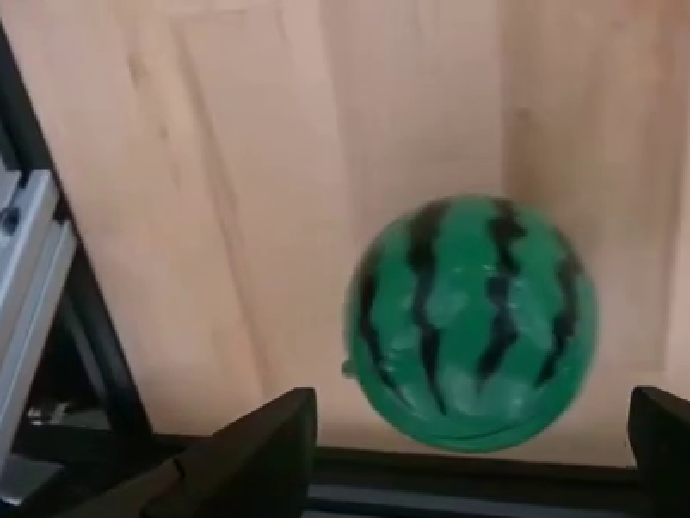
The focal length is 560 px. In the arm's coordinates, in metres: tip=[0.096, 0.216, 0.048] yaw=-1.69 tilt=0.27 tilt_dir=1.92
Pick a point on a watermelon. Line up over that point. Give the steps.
Watermelon: pixel (470, 324)
Spot straight below the gripper: (482, 409)
Offset right in the image ~ -0.004 m
Offset up in the image ~ 0.017 m
Image right, in the arm's axes = (cos(yaw), sin(yaw)) = (cos(-1.69), sin(-1.69)) = (-0.119, -0.993)
Image up, in the arm's axes = (-sin(yaw), cos(yaw)) = (0.993, -0.119)
Move = offset right * image right + offset up * image up = -0.004 * (-0.119, -0.993) + 0.017 * (0.993, -0.119) = (0.017, 0.002) m
Goal = tip + move = (0.096, 0.216) + (0.017, 0.002) = (0.113, 0.218) m
Distance to move = sqrt(0.017**2 + 0.002**2) = 0.017 m
Lined up already (within 0.02 m)? 0.017 < 0.02, so yes
